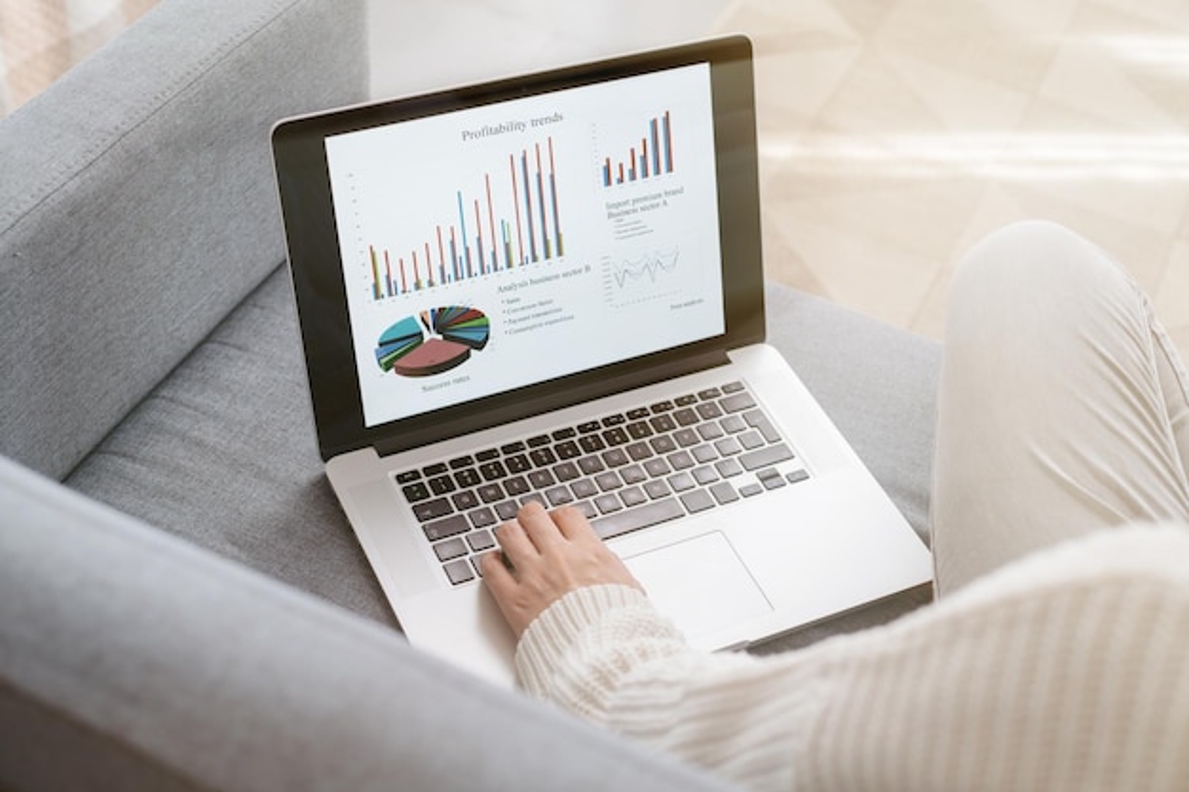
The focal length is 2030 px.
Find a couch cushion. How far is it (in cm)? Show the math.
Location: (289, 506)
Edges: (69, 483), (927, 384)
Span in the image = √((927 − 69)² + (483 − 384)²) = 864 px
Actual span ≈ 63.8 cm
Distance = focal length × actual span / span in the image = 2030 × 63.8 / 864 = 149.9 cm
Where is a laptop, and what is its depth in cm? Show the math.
Location: (568, 350)
Edges: (358, 111), (808, 623)
Span in the image = √((808 − 358)² + (623 − 111)²) = 682 px
Actual span ≈ 48.3 cm
Distance = focal length × actual span / span in the image = 2030 × 48.3 / 682 = 143.8 cm
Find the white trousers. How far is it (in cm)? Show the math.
Location: (1053, 405)
Edges: (1034, 549), (1072, 234)
Span in the image = √((1072 − 1034)² + (549 − 234)²) = 317 px
Actual span ≈ 21.5 cm
Distance = focal length × actual span / span in the image = 2030 × 21.5 / 317 = 137.7 cm
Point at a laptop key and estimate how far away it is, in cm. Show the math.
Location: (639, 517)
Edges: (595, 530), (680, 506)
Span in the image = √((680 − 595)² + (530 − 506)²) = 88 px
Actual span ≈ 6.2 cm
Distance = focal length × actual span / span in the image = 2030 × 6.2 / 88 = 143.0 cm
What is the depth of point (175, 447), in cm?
148.1
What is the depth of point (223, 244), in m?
1.54
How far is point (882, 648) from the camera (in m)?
1.03
